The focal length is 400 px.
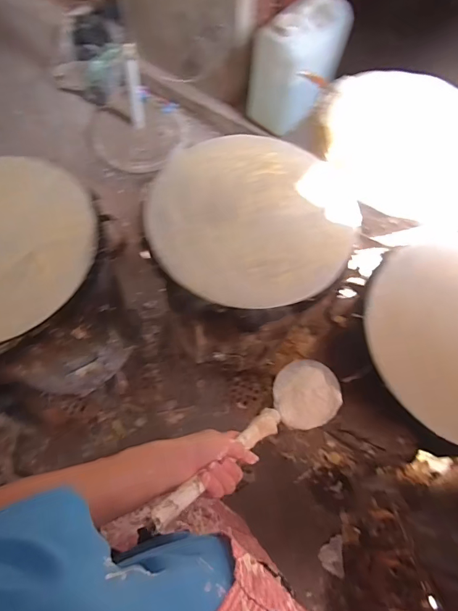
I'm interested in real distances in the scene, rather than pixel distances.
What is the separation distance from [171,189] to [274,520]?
103.5 cm

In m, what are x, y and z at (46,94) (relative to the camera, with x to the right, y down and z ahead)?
(-0.839, -0.964, 1.778)

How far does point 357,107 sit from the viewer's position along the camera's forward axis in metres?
1.02

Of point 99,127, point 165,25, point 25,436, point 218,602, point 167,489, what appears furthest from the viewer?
point 99,127

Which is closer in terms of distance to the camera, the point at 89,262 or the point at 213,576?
the point at 213,576

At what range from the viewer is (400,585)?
3.332 ft

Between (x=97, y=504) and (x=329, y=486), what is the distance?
1109 millimetres

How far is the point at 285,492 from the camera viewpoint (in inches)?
50.19

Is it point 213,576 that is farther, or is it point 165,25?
point 165,25

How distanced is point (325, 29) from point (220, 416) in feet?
4.83

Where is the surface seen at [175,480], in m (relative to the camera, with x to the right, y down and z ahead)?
(-0.060, 0.193, 0.436)

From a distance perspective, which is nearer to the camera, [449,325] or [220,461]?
[220,461]

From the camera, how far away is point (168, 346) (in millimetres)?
1313

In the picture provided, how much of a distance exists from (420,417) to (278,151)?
555 mm

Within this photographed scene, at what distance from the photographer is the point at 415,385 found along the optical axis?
678 millimetres

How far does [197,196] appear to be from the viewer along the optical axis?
749mm

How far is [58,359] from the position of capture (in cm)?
82.6

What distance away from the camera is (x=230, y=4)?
58.46 inches

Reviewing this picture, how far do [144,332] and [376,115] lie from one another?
1.00m

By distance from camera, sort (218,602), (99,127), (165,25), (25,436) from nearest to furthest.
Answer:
1. (218,602)
2. (25,436)
3. (165,25)
4. (99,127)

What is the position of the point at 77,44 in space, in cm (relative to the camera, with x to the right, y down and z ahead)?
(-75.0, -128.2, 192.0)

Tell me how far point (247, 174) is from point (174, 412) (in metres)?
0.89

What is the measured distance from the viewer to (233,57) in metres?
1.64
